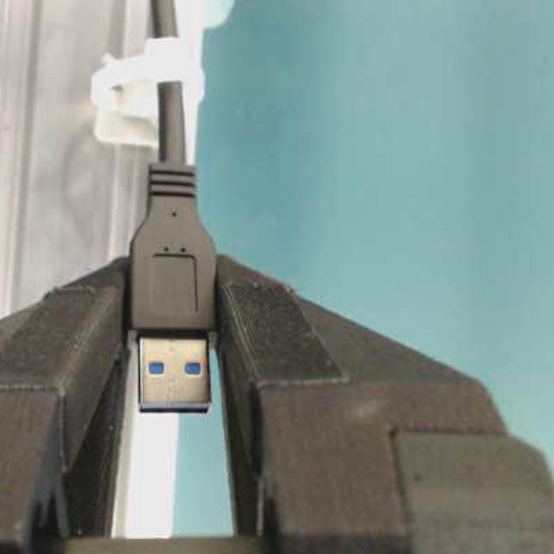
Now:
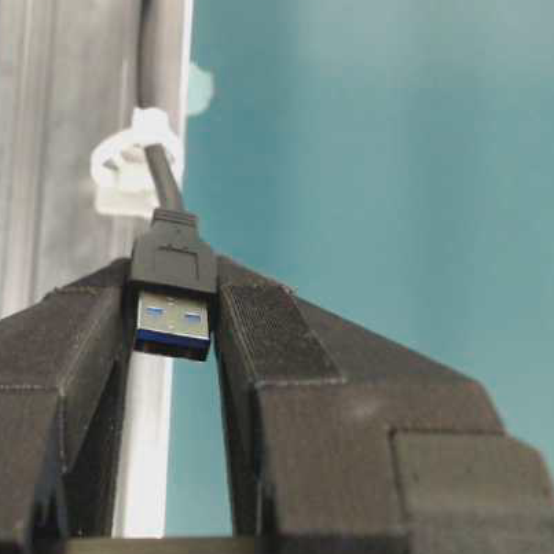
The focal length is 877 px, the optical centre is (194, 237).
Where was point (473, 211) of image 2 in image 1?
[535, 144]
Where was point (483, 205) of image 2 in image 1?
[547, 137]
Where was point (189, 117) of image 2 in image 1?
[206, 30]
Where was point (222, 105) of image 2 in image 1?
[244, 15]
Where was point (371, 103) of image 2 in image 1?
[419, 16]
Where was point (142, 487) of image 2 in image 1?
[150, 463]
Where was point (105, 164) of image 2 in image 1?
[108, 88]
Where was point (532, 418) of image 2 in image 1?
out of view
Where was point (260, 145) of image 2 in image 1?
[289, 63]
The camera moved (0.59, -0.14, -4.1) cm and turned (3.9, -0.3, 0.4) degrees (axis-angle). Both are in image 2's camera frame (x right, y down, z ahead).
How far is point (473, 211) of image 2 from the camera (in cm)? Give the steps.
In image 1: (535, 144)
Lens distortion: small
Without the rotation = (535, 144) rotated by (-3.9, 0.3, -0.4) degrees = (538, 202)
Parallax in x = 538 - 473 = 65 px
Pixels from centre = 538 - 194 = 344 px
Depth = (focal length * move right - pixels from centre * move ahead) / parallax = (877 * 0.59 - 344 * (-4.1)) / 65 = (517.43 - (-1410.4)) / 65 = 1927.83 / 65 = 29.7 cm
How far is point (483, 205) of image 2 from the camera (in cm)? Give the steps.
In image 1: (547, 137)
Lens distortion: small
Without the rotation = (547, 137) rotated by (-3.9, 0.3, -0.4) degrees = (550, 194)
Parallax in x = 550 - 483 = 67 px
Pixels from centre = 550 - 194 = 356 px
Depth = (focal length * move right - pixels from centre * move ahead) / parallax = (877 * 0.59 - 356 * (-4.1)) / 67 = (517.43 - (-1459.6)) / 67 = 1977.03 / 67 = 29.5 cm
